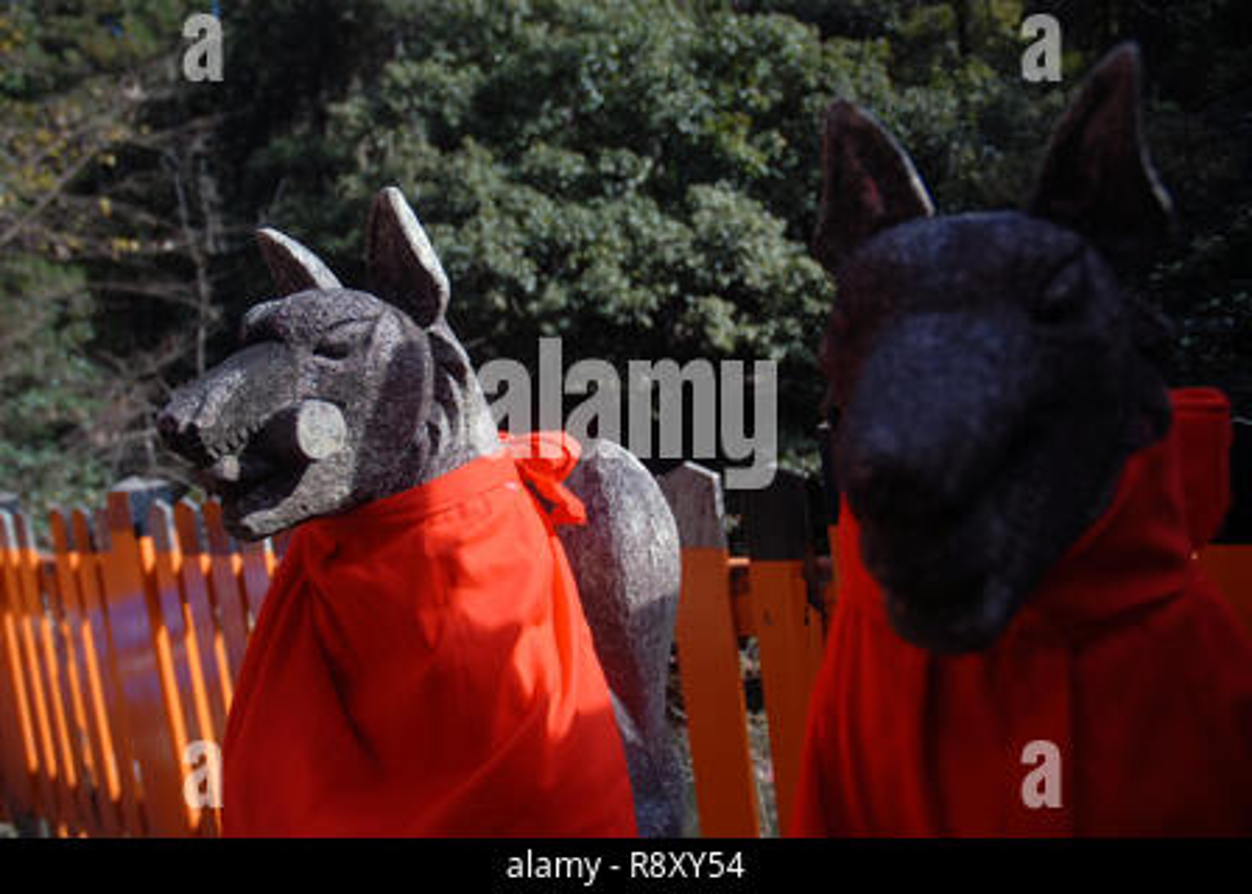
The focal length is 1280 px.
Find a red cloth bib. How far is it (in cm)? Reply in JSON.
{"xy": [431, 671], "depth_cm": 129.8}
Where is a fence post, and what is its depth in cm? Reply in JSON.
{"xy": [711, 660], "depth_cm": 170.6}
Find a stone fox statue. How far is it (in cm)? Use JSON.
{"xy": [426, 576], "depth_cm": 131.4}
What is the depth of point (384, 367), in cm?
131.7
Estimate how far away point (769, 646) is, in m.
1.67
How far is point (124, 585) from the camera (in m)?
2.43
